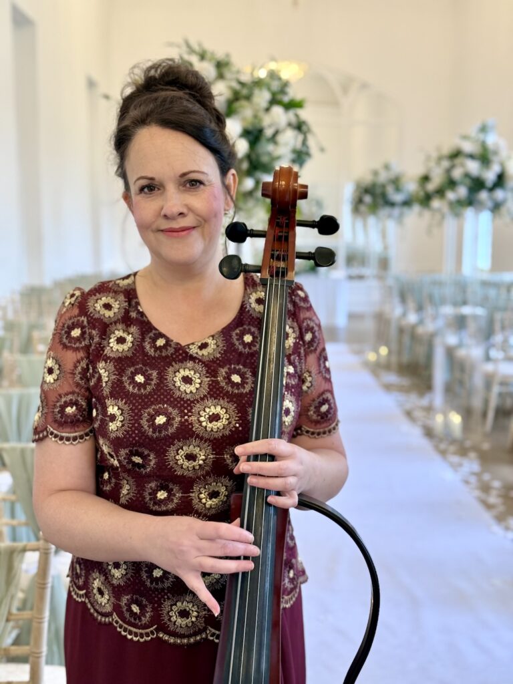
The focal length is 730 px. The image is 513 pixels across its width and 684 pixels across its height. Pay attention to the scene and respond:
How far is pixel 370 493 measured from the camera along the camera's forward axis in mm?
4047

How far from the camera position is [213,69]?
381 centimetres

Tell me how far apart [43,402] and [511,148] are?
1044 cm

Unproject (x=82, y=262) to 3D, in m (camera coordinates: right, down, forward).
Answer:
(-2.75, -1.26, 11.61)

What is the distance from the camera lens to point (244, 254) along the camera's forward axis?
212 inches

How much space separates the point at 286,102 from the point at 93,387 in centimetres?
305

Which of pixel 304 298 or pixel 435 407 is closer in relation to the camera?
pixel 304 298

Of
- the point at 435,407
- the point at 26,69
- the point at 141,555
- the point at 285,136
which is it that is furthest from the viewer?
the point at 26,69

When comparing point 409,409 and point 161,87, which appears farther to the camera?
point 409,409

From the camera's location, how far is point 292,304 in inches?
46.6

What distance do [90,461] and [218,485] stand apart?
0.20 metres

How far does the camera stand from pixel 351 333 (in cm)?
1098

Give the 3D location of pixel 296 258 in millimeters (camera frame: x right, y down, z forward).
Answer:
(60, -125, 1091)

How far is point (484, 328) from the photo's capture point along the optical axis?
234 inches

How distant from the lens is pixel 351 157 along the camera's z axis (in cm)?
1434

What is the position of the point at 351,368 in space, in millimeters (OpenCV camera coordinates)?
(1026, 287, 7965)

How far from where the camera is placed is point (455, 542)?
3379 millimetres

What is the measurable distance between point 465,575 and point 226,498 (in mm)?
2273

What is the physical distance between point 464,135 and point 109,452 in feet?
24.7

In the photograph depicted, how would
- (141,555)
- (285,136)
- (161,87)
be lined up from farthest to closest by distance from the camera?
(285,136) > (161,87) > (141,555)

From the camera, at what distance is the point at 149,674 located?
108 centimetres

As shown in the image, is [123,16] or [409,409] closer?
[409,409]

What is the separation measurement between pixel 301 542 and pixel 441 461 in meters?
1.61
